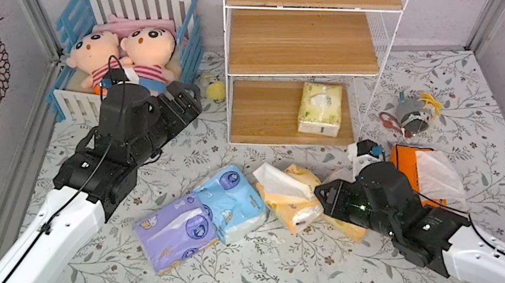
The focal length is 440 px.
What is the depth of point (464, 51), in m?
1.245
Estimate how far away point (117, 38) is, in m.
1.079
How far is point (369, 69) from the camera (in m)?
0.860
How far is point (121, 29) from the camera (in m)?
1.149
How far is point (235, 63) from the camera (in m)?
0.878
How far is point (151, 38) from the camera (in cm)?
102.1
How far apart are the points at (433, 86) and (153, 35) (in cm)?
72.8
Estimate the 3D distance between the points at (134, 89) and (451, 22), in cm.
98.6
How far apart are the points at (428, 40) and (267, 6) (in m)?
0.715
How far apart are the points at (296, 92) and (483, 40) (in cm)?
56.9
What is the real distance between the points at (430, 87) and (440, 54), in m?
0.132
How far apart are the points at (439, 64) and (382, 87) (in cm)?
19.2
